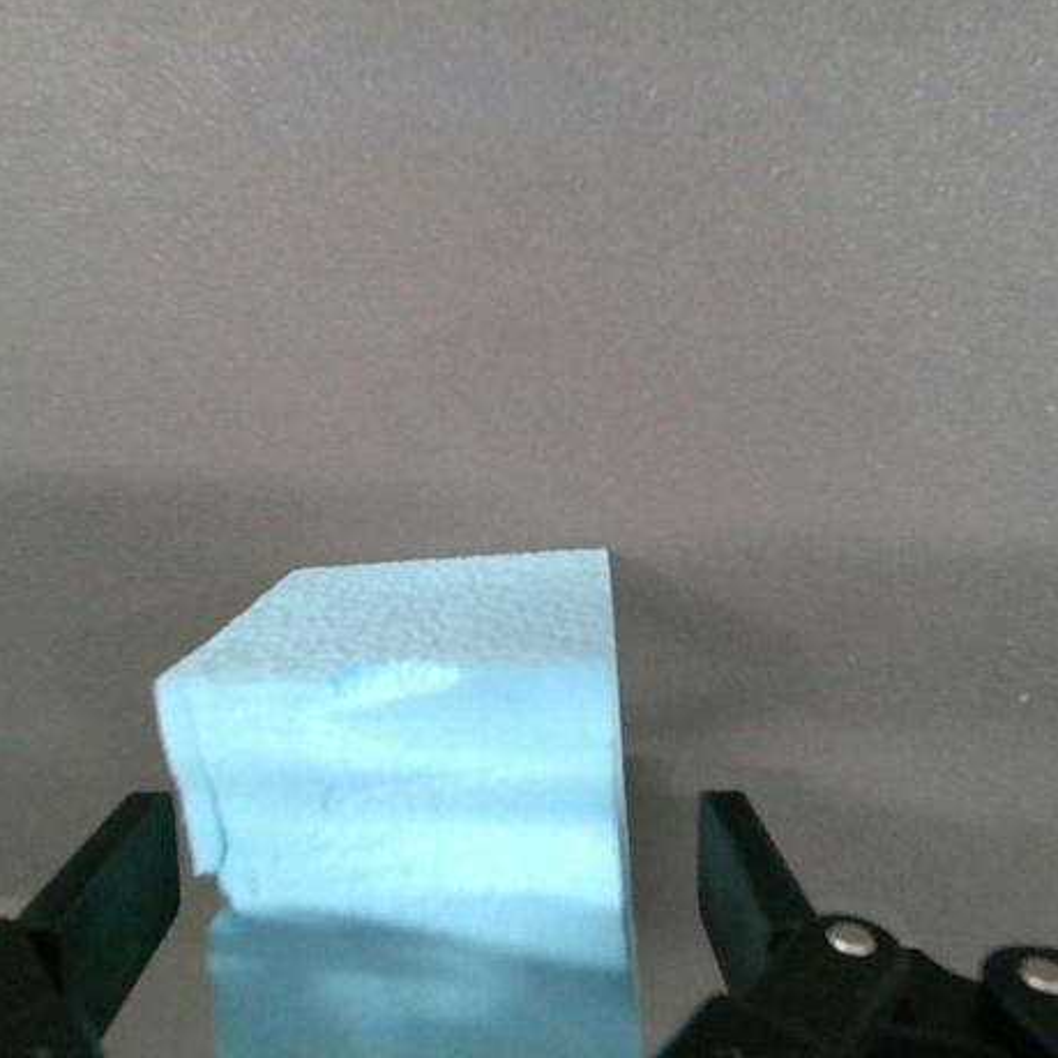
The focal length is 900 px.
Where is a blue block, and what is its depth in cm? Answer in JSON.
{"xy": [393, 741], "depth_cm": 10.8}
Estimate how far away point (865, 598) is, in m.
0.162
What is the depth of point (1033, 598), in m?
0.160
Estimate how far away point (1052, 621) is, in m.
0.160
